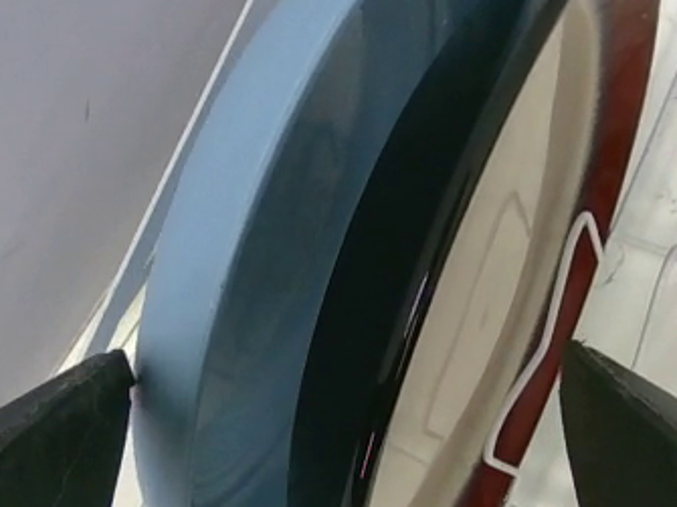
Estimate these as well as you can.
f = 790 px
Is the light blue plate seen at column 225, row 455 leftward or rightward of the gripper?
left
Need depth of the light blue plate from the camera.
approximately 17.6 cm
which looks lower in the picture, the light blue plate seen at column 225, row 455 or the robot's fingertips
the light blue plate seen at column 225, row 455
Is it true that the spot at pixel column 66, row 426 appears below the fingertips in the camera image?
yes
